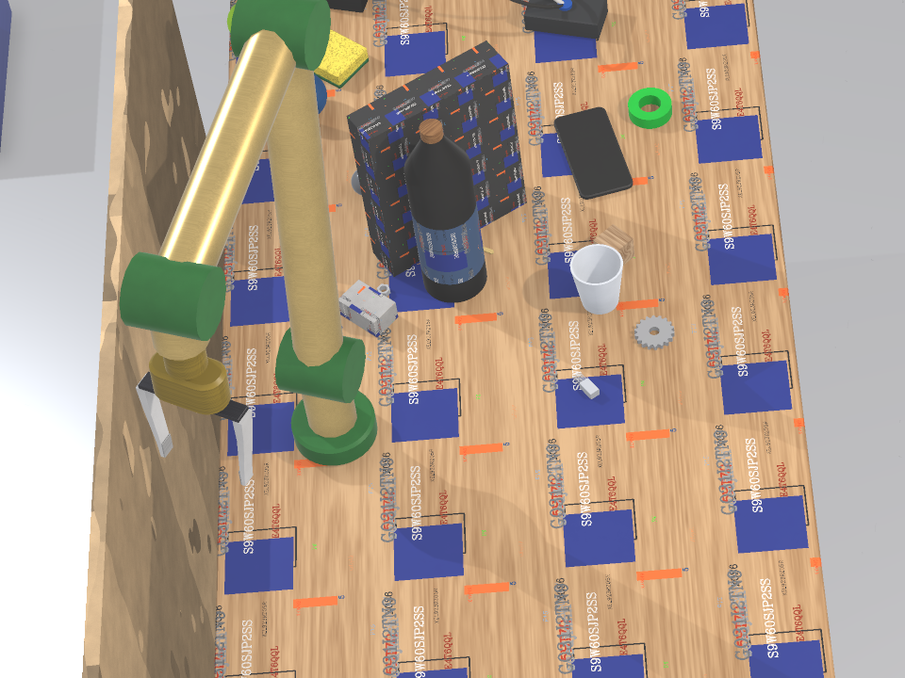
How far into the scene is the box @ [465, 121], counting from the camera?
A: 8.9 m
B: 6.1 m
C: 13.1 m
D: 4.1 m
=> D: 4.1 m
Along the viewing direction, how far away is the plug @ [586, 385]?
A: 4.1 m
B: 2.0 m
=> A: 4.1 m
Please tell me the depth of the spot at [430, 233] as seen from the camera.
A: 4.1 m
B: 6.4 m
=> A: 4.1 m
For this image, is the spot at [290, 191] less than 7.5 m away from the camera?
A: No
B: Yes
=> B: Yes
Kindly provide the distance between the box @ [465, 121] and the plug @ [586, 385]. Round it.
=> 0.4 m
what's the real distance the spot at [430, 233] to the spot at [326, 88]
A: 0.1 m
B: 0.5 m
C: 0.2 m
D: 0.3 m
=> B: 0.5 m
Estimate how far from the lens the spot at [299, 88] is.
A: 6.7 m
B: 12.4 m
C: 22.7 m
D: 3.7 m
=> D: 3.7 m
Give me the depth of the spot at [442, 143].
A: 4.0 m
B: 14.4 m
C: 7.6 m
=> A: 4.0 m
